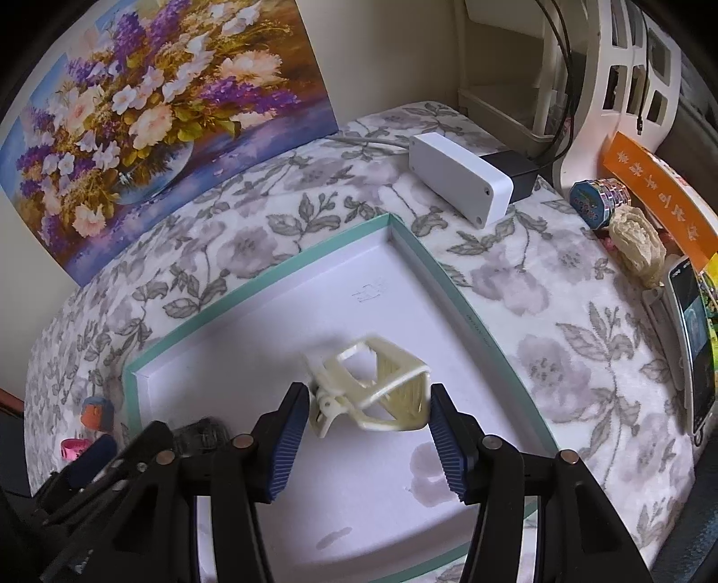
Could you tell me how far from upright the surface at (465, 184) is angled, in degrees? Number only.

7

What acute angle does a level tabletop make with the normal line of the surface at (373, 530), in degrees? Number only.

89

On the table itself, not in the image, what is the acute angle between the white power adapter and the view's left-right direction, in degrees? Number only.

58

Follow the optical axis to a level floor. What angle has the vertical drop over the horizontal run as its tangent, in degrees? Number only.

58

